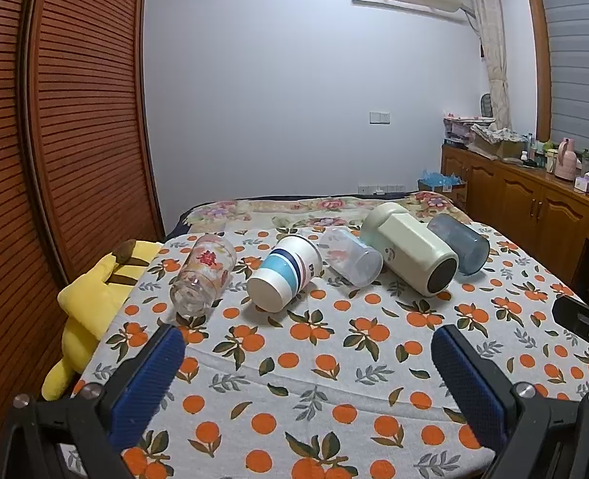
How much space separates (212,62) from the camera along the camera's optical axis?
1.875 meters

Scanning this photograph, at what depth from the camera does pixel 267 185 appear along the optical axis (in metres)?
2.318

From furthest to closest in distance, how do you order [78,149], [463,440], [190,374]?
[78,149] > [190,374] > [463,440]

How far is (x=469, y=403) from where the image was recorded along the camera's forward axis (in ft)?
0.228

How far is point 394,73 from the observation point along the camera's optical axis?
197.6cm

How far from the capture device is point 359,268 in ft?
1.216

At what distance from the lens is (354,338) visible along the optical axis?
299 millimetres

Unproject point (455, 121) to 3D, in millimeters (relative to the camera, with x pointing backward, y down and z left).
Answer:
(-1971, -946, -1269)

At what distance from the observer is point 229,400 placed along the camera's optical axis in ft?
0.754

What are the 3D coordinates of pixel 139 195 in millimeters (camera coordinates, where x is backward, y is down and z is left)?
(-1150, -191, 677)

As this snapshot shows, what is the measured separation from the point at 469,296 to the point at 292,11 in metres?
2.284

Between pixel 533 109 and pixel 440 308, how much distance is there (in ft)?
7.095

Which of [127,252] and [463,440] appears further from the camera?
[127,252]

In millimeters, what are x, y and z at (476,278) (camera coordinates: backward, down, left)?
(-382, 59, -274)

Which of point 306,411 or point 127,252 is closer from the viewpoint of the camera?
point 306,411

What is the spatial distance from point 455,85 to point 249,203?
2027 millimetres

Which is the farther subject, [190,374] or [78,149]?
[78,149]

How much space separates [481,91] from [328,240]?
2.643 m

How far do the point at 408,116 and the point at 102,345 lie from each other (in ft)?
8.057

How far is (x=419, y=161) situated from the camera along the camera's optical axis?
2297 millimetres

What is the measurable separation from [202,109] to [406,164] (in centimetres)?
170.9

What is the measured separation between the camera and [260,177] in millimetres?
2286

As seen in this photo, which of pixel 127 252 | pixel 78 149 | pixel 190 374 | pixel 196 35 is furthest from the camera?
pixel 196 35
